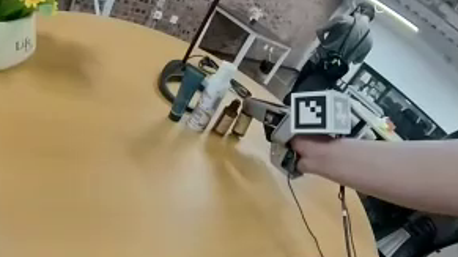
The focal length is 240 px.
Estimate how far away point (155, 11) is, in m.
2.32
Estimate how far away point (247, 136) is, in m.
0.55
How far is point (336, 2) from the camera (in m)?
5.26
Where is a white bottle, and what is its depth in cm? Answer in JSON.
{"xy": [217, 82], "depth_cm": 39.7}
